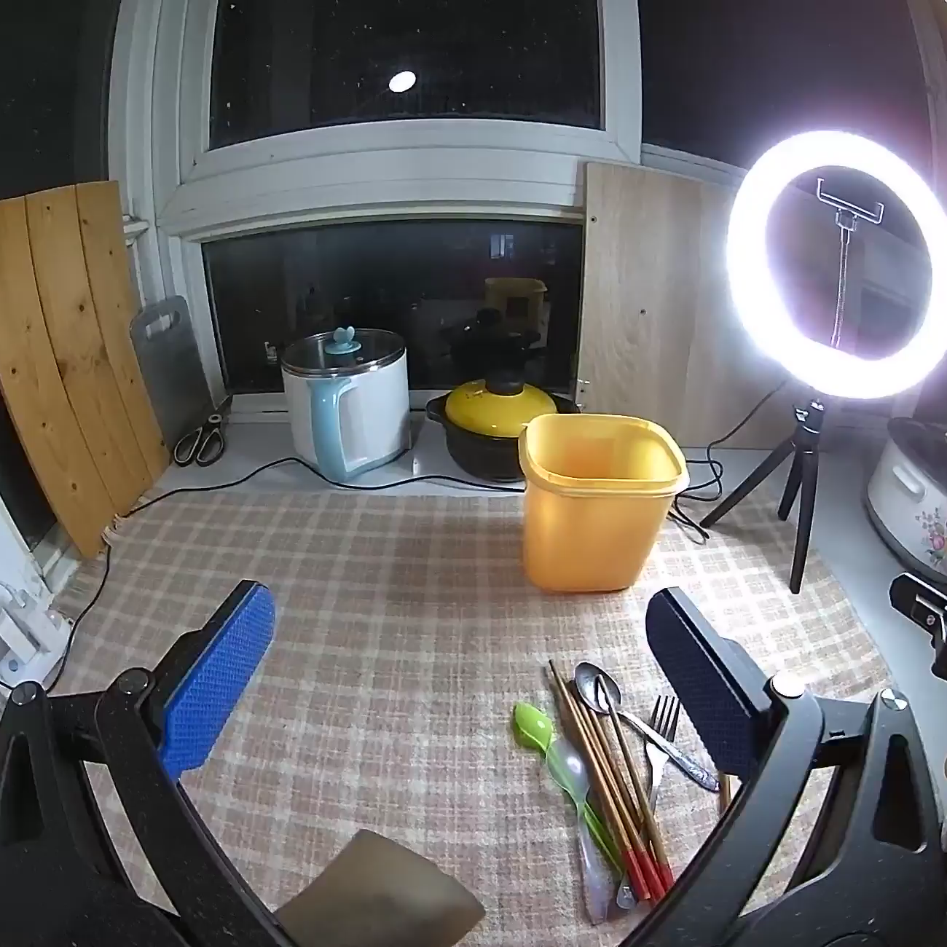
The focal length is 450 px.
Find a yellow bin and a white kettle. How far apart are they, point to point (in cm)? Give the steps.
Yellow bin: at (601, 503), depth ≈ 34.0 cm
White kettle: at (350, 409), depth ≈ 52.3 cm
Difference in the image plane ≈ 25.9 cm
Depth difference = 52.3 - 34.0 = 18.3 cm
Total distance = sqrt(difference in the image plane^2 + depth difference^2) = sqrt(25.9^2 + 18.3^2) = 31.7 cm
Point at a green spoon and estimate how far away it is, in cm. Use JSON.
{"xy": [539, 729], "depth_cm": 29.4}
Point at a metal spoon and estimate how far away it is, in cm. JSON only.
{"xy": [597, 689], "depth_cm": 31.9}
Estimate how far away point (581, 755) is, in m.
0.274
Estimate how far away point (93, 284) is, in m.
0.398
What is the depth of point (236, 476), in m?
0.577
